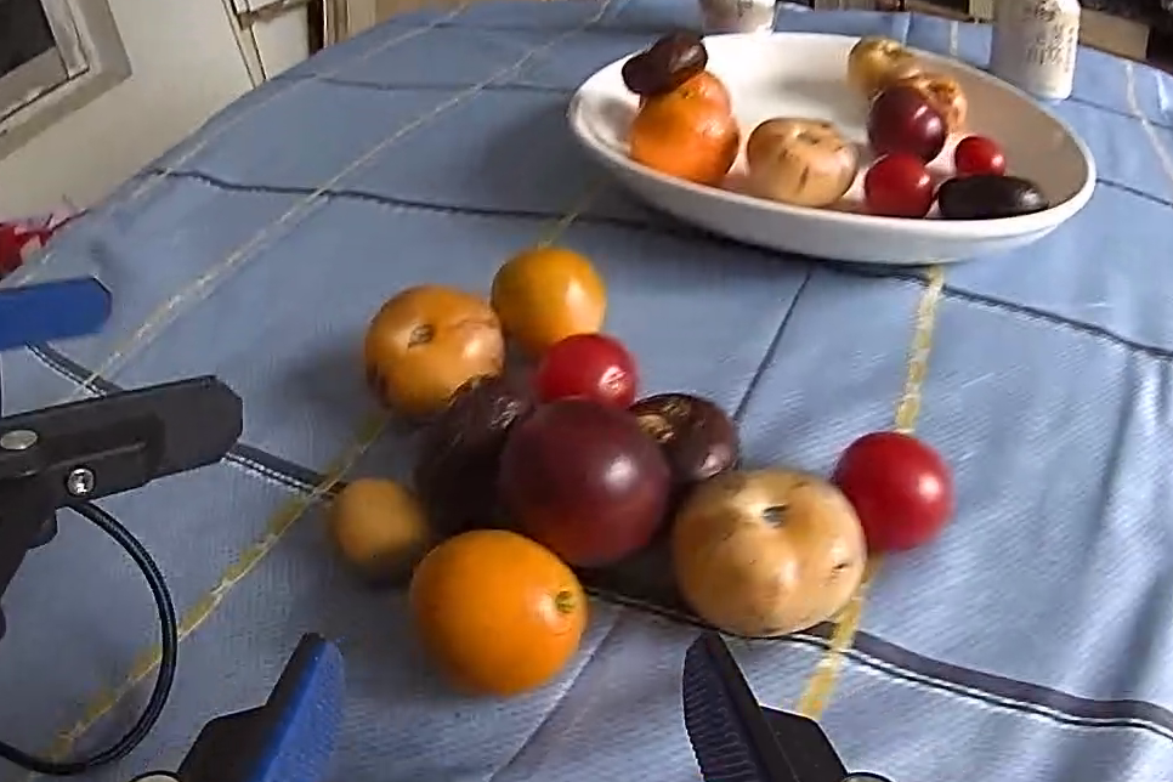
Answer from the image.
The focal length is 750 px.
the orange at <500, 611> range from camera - 0.15 m
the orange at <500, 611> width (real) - 0.04 m
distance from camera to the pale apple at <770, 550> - 0.16 m
